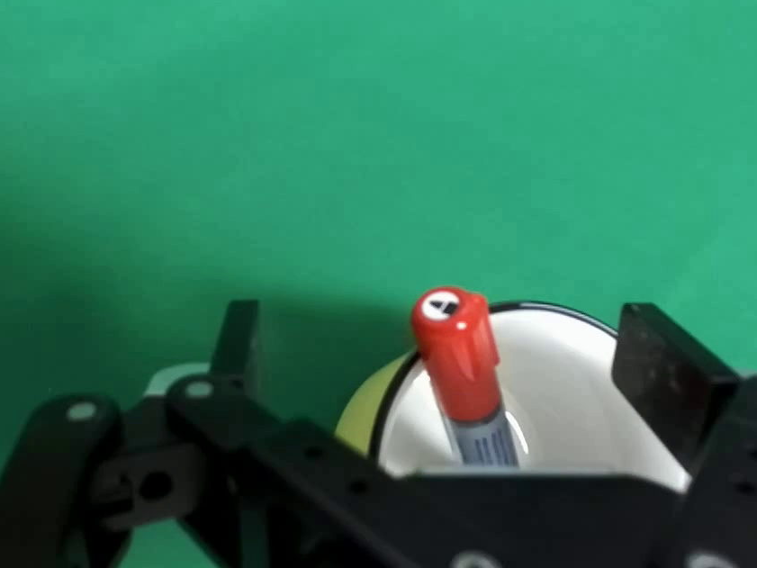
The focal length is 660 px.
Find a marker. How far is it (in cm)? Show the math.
Pixel: (448, 314)
Opposite edges: (432, 386), (495, 373)
Span in the image = sqrt((495 - 432)^2 + (386 - 373)^2) = 64 px
Real span: about 1.6 cm
Distance = focal length * real span / span in the image = 660 * 1.6 / 64 = 16.5 cm
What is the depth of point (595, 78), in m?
0.32
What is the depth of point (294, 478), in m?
0.09
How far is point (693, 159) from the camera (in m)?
0.32
